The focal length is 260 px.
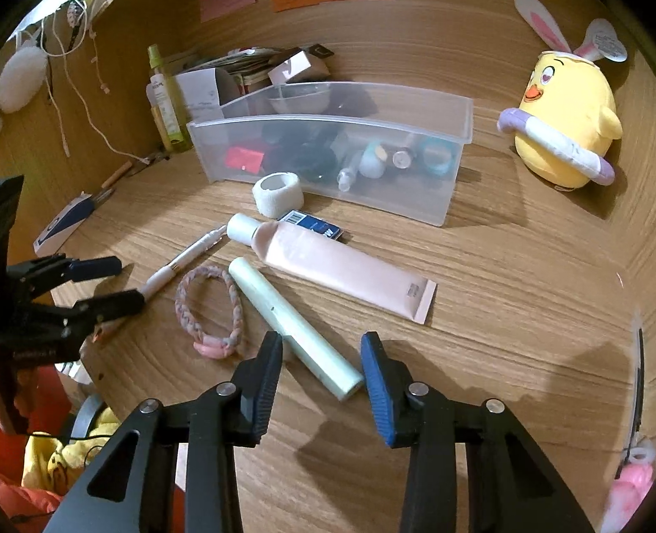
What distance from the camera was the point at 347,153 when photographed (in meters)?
0.173

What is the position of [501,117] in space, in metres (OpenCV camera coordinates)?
(0.203, -0.175, 0.217)

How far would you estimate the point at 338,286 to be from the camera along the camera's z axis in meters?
0.150

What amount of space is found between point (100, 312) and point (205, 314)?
0.075 metres

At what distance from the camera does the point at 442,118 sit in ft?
0.791

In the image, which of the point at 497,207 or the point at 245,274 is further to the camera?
the point at 497,207

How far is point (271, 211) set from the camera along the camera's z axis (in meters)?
0.200

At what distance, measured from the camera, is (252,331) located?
14.0 cm

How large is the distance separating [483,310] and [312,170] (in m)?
0.160

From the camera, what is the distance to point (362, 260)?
153 millimetres

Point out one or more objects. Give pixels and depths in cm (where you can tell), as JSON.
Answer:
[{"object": "white tape roll", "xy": [278, 194], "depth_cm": 18.9}, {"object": "pale green tube", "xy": [295, 329], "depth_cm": 12.4}, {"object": "braided hair tie", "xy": [208, 308]}, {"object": "pink tube", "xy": [337, 266], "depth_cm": 15.4}, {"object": "clear bin", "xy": [324, 122]}, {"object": "yellow chick plush", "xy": [566, 126]}]

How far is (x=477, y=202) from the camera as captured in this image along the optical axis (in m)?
0.201

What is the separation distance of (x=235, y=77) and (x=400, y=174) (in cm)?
32.6

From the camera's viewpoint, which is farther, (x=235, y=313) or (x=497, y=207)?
(x=497, y=207)

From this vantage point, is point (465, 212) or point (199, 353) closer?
point (199, 353)

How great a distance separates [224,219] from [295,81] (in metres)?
0.274

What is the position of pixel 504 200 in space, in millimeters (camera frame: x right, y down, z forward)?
(168, -64, 202)

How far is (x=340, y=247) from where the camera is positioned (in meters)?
0.161
